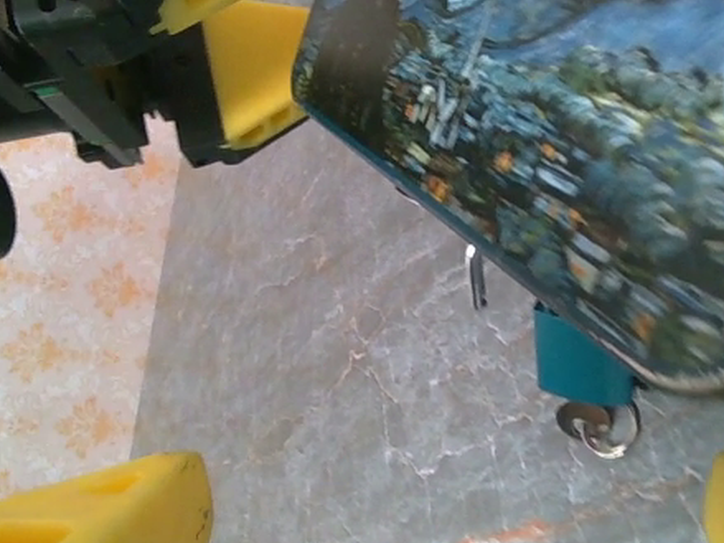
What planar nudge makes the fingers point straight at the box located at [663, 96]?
0.025 meters to the right, 0.054 meters up
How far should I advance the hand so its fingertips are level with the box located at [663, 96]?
0.009 meters
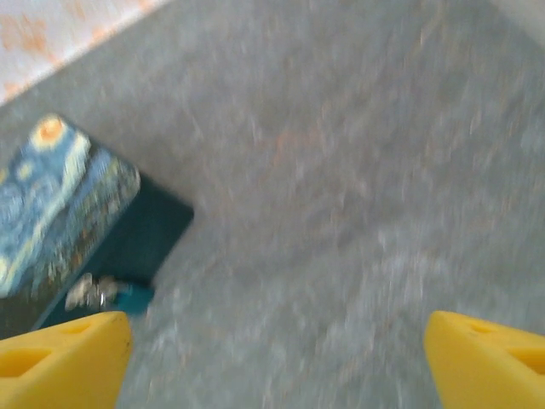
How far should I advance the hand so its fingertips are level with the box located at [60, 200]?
0.140 meters
